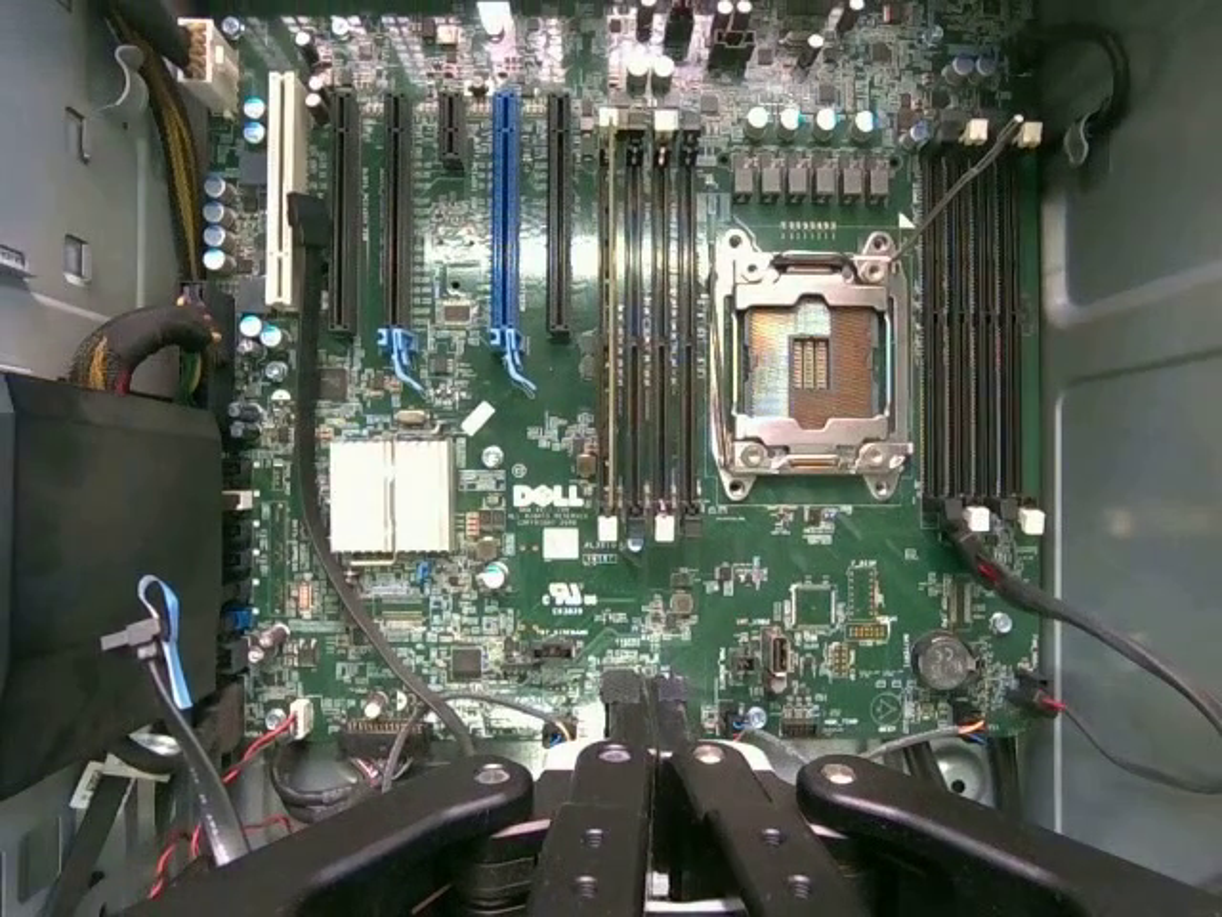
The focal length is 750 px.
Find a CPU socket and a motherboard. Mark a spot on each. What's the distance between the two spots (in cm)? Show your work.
CPU socket: pixel (808, 329), depth ≈ 28.8 cm
Motherboard: pixel (663, 390), depth ≈ 28.7 cm
Offset in the image plane ≈ 6.1 cm
Depth offset = 28.8 - 28.7 = 0.1 cm
Distance = √(offset in the image plane² + depth offset²) = √(6.1² + 0.1²) = 6.1 cm
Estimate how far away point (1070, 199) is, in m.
0.284
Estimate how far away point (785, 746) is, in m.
0.289
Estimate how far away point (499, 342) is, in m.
0.274
